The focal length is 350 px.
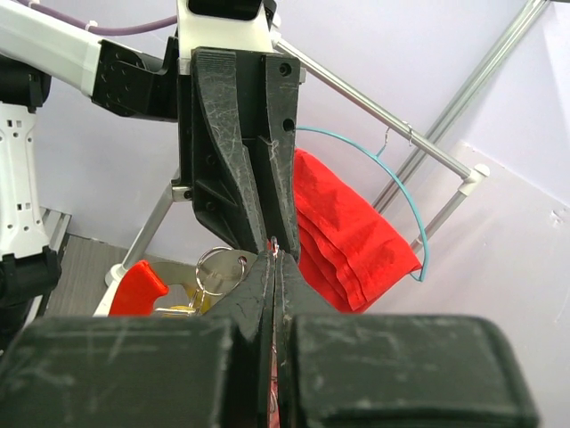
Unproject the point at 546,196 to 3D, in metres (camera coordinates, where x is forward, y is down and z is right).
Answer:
(0.674, -0.041, 0.518)

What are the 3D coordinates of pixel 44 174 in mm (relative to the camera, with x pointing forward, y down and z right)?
(721, -91, -489)

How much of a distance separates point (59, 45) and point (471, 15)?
827 millimetres

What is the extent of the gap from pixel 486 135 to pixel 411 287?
15.87 inches

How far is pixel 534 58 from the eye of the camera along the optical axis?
778mm

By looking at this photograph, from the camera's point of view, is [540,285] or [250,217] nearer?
[250,217]

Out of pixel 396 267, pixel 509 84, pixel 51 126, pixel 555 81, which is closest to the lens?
pixel 396 267

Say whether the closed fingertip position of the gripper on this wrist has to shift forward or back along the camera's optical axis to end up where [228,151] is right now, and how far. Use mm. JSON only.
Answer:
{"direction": "forward", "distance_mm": 34}

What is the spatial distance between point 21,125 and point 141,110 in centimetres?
24.3

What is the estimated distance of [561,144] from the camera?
2.239ft

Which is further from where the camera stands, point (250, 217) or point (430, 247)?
point (430, 247)

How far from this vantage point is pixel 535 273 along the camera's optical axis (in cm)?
64.7

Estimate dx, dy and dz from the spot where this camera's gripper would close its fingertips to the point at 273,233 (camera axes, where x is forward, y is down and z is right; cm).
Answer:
(4.0, -1.0, -0.1)

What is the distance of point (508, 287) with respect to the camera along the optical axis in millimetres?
678

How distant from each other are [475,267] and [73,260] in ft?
2.73

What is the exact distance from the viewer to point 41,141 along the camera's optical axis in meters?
0.68

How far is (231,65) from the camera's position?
0.19 m

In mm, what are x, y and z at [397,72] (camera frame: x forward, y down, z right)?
(805, -336, 272)

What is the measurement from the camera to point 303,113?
2.615 feet

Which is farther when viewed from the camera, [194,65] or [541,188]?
[541,188]

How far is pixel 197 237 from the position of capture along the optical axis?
0.91 metres

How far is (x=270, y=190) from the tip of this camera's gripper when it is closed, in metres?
0.05

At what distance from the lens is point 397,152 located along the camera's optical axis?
0.93 m

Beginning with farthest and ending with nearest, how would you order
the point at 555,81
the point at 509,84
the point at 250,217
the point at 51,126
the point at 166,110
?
the point at 509,84, the point at 555,81, the point at 51,126, the point at 166,110, the point at 250,217

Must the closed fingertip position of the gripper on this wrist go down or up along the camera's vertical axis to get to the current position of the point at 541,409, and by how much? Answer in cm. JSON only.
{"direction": "down", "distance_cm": 30.2}

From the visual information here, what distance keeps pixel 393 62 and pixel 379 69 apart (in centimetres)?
3.4

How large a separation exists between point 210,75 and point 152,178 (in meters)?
0.65
